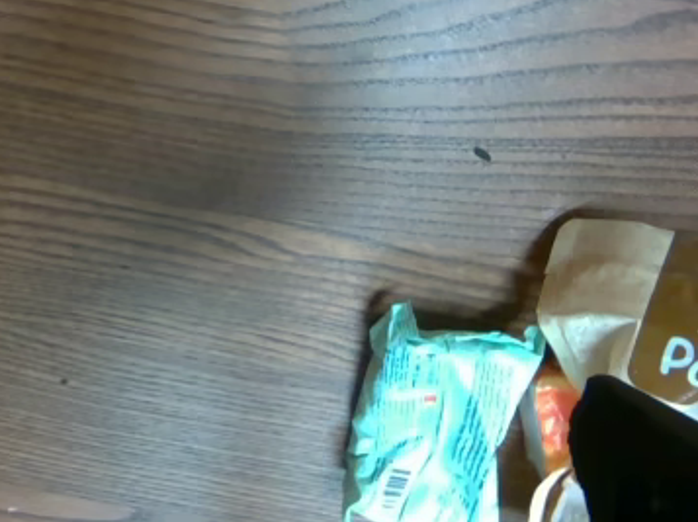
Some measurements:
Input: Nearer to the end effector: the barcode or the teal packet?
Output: The teal packet — that one's closer.
